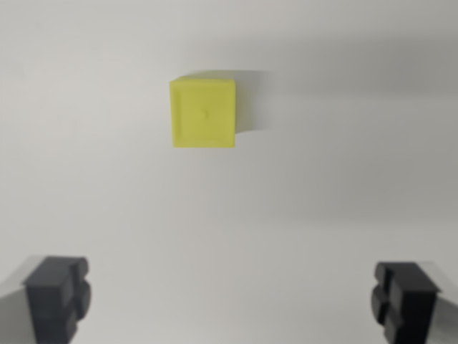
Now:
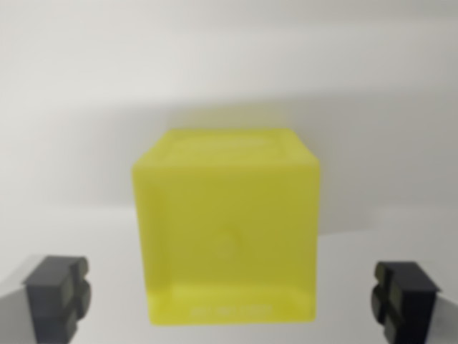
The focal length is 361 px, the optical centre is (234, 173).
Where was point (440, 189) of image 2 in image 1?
[300, 111]
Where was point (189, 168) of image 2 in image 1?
[189, 84]
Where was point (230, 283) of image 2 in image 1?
[203, 131]
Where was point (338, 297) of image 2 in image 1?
[255, 163]
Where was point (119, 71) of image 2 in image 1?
[159, 50]
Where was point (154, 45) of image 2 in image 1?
[175, 40]
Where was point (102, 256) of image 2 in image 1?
[145, 138]
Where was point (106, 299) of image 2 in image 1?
[146, 160]
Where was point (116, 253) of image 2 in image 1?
[152, 137]
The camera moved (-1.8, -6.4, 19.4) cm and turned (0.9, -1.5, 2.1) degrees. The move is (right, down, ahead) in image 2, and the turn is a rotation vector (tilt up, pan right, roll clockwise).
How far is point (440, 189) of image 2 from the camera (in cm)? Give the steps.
In image 1: (300, 111)
Lens distortion: small
With the camera's turn undone = (300, 111) rotated by (-0.9, 1.5, -2.1) degrees = (307, 114)
Shift in x = 307 - 440 = -133 px
Pixels from centre = 307 - 234 = 73 px
Depth = (focal length * move right - pixels from centre * move ahead) / shift = (361 * (-1.8) - 73 * 19.4) / (-133) = (-649.8 - 1416.2) / (-133) = -2066 / (-133) = 15.5 cm
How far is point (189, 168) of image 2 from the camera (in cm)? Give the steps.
In image 1: (189, 84)
Lens distortion: small
With the camera's turn undone = (189, 84) rotated by (-0.9, 1.5, -2.1) degrees = (196, 92)
Shift in y = 92 - 168 = -76 px
Pixels from centre = 92 - 173 = -81 px
Depth = (focal length * move down - pixels from centre * move ahead) / shift = (361 * (-6.4) - (-81) * 19.4) / (-76) = (-2310.4 - (-1571.4)) / (-76) = -739 / (-76) = 9.7 cm
